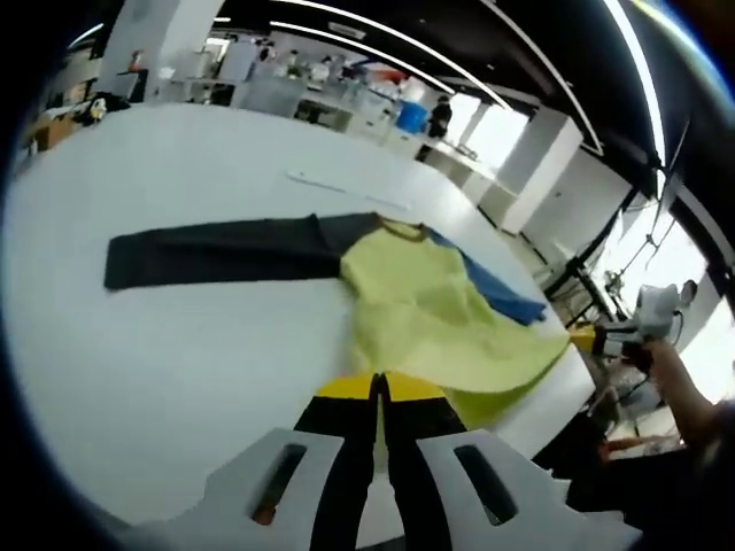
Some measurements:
Q1. Give me the depth of the spot at 404,188. In cm, please. Return JSON.
A1. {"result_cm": 69.5}

Q2. From the viewpoint of this shot, is the spot at 442,86 under 1000 cm away? Return JSON.
A2. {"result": true}

Q3. Give me the direct distance from the spot at 298,375 to the spot at 323,98. In cm, please. Return JSON.
A3. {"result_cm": 284.1}

Q4. By what amount is the spot at 411,71 deeper than the spot at 298,375? In cm, please. Return JSON.
A4. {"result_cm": 452.8}

Q5. The spot at 194,152 further away than the spot at 388,167? Return JSON.
A5. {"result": false}

Q6. Find the distance between the spot at 323,98 and the camera. In cm, please. Return JSON.
A6. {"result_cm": 215.3}

Q7. Any idea how far the spot at 388,167 is from the spot at 194,152? In cm, please. Return JSON.
A7. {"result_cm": 62.0}

